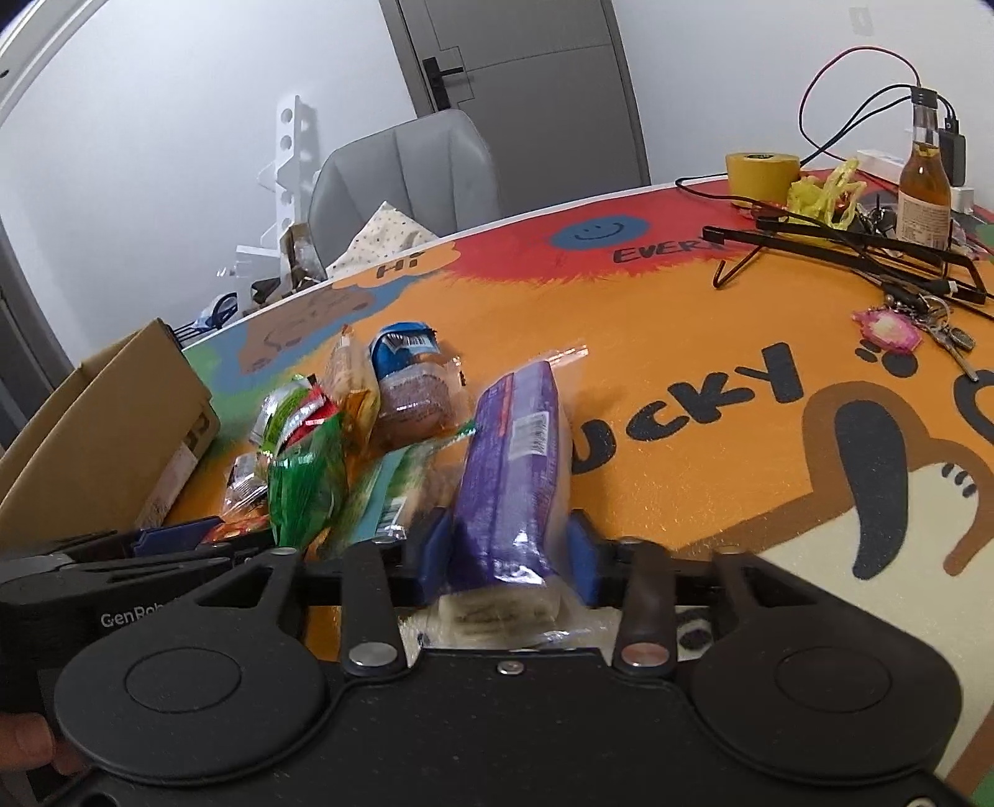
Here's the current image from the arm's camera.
If a robot told to pick up whichever of the pink charm or the long purple packet at (514, 460) is on the right grabbed the wrong one, which did it grab?
=> the long purple packet
To move the view from the pink charm over to the long purple packet at (514, 460), should the camera pan left or right?
=> left
A scanner reads this picture one horizontal line at a time, beginning with the top line. Which of the long purple packet at (514, 460) or the pink charm does it reach first?
=> the pink charm
In pixel coordinates with the origin at the top-left and y increasing downward, which has the smaller y value: the pink charm or the long purple packet at (514, 460)?
=> the pink charm
